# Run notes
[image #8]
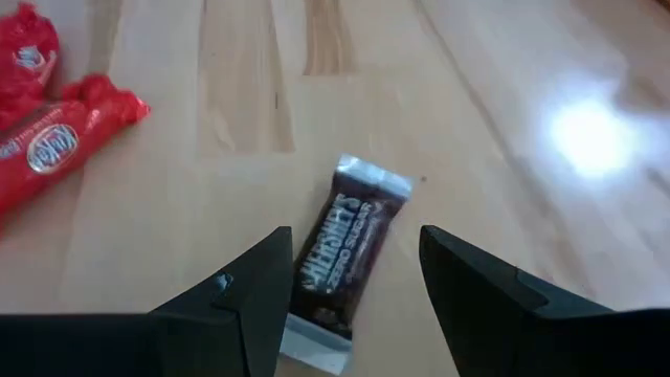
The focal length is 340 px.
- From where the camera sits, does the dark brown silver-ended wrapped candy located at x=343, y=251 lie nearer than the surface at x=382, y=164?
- Yes.
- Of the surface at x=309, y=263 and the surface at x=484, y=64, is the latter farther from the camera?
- Yes.
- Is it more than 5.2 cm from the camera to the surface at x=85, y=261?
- Yes.
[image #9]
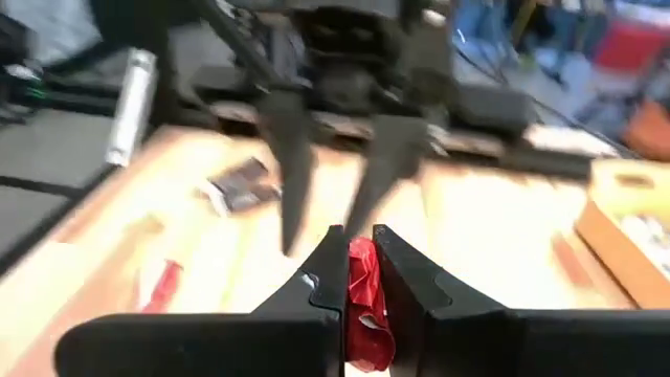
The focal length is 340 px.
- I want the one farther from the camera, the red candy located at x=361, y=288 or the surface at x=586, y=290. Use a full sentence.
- Of the red candy located at x=361, y=288 and the surface at x=586, y=290, the camera is farther from the surface at x=586, y=290.
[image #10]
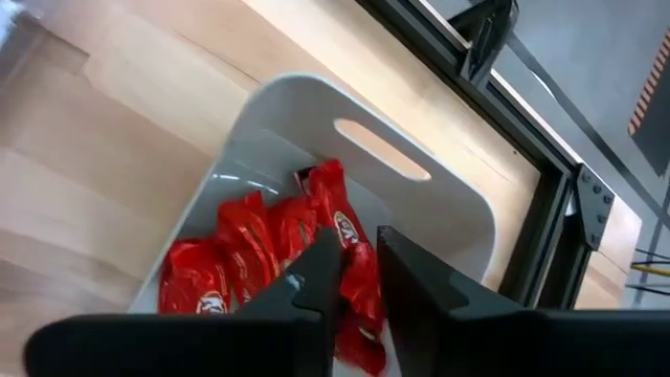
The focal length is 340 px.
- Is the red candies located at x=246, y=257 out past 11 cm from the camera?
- Yes.
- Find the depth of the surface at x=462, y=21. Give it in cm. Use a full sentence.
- The surface at x=462, y=21 lies at roughly 26.5 cm from the camera.
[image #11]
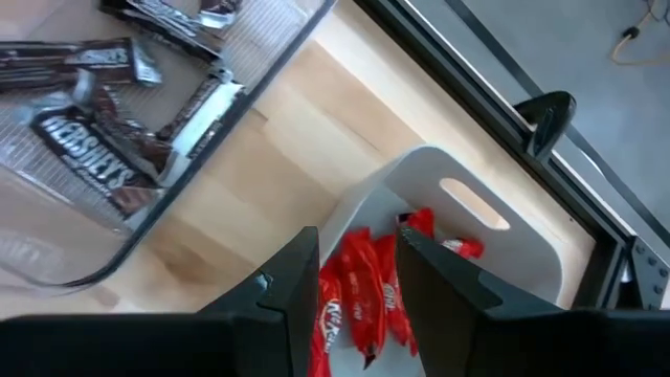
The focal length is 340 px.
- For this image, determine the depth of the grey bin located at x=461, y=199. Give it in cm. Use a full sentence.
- The distance from the camera to the grey bin located at x=461, y=199 is 23.8 cm.
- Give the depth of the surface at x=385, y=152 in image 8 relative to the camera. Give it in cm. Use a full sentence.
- Looking through the camera, the surface at x=385, y=152 in image 8 is about 15.7 cm away.
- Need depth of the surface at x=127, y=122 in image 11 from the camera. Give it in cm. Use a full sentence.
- Along the camera's viewing axis, the surface at x=127, y=122 in image 11 is 19.3 cm out.
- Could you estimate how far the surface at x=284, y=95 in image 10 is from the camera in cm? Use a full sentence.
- The surface at x=284, y=95 in image 10 has a depth from the camera of 13.8 cm.
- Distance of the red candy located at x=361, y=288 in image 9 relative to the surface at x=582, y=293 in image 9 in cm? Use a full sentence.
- Going straight from the surface at x=582, y=293 in image 9 to the red candy located at x=361, y=288 in image 9 covers 35.3 cm.
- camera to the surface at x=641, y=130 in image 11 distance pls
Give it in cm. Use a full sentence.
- From where the picture was taken, the surface at x=641, y=130 in image 11 is about 175.6 cm away.
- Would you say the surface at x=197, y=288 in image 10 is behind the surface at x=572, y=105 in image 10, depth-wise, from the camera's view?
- No.
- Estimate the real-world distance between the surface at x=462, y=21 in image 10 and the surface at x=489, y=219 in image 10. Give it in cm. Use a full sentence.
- The 3D distance between the surface at x=462, y=21 in image 10 and the surface at x=489, y=219 in image 10 comes to 17.6 cm.
